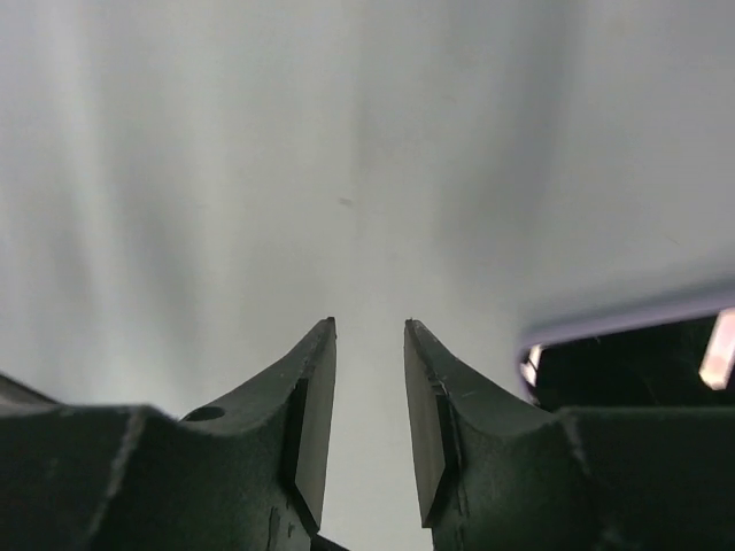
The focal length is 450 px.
Depth-wise, the spot at pixel column 291, row 246 exceeds the spot at pixel column 534, row 115 by eight centimetres.
Relative to the camera, the spot at pixel column 146, row 249 sits at a depth of thirty-two centimetres.
The depth of the spot at pixel column 391, row 217 is twenty-three centimetres.
Judging by eye, the spot at pixel column 719, row 333 is sixteen centimetres from the camera.
The camera is separated from the spot at pixel column 540, row 240 by nineteen centimetres.
